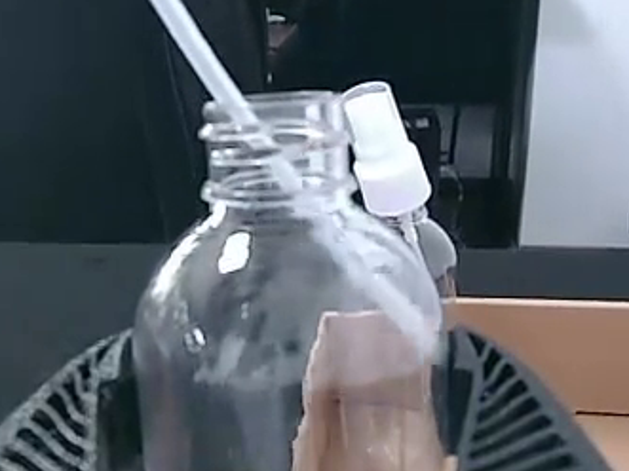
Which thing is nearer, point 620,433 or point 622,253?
point 620,433

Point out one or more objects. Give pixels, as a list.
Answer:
- upright clear bottle (255, 382)

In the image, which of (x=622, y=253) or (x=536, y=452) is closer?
(x=536, y=452)

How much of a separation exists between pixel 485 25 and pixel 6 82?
1.185m

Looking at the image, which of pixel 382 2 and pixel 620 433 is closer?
pixel 620 433

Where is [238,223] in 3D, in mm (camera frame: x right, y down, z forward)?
(-11, -2, 123)

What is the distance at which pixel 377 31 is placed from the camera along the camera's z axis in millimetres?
1726

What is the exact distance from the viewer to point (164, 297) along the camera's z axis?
4.90 inches

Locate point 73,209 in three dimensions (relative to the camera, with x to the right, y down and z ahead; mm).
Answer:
(-235, -25, 833)

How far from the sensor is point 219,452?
0.119 metres

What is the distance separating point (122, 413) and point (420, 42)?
1.686m

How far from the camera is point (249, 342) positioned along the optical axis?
0.117 m

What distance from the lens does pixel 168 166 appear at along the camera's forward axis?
81.4cm

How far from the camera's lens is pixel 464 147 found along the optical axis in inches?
72.61

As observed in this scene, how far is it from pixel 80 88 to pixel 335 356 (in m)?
0.691

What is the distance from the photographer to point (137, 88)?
765 mm

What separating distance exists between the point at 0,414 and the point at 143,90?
1.423 ft

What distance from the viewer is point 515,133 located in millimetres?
1785
